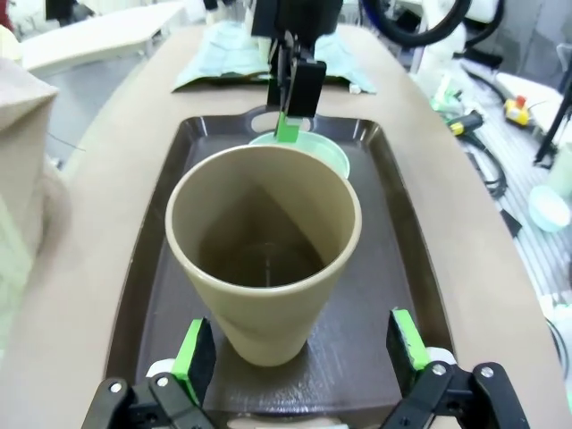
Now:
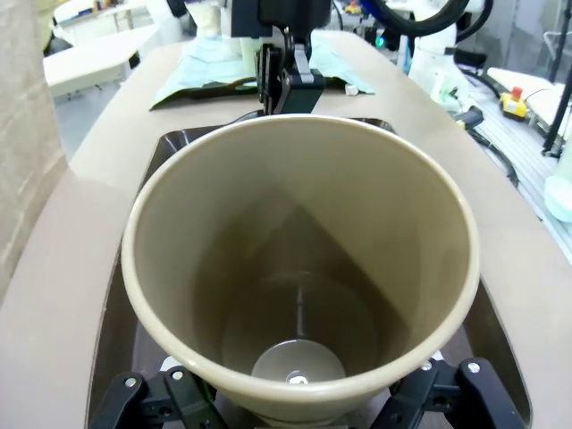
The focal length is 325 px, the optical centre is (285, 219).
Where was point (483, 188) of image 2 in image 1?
[458, 190]
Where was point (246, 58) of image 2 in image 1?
[262, 49]
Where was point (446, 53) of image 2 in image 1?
[454, 57]
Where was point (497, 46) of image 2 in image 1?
[516, 48]
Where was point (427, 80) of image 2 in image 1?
[433, 81]
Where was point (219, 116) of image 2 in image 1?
[234, 104]
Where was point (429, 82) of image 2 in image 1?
[435, 83]
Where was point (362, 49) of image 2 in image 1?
[373, 46]
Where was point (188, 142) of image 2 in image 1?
[204, 128]
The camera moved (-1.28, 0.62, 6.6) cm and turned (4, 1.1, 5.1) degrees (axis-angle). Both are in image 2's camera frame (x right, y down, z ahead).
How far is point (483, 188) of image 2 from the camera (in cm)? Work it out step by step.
Match in image 1: (458, 190)
Lens distortion: too large to triangulate
Depth ≈ 34.0 cm
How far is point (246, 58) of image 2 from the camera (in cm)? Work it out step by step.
Match in image 1: (262, 49)
Lens distortion: too large to triangulate
Depth ≈ 53.3 cm
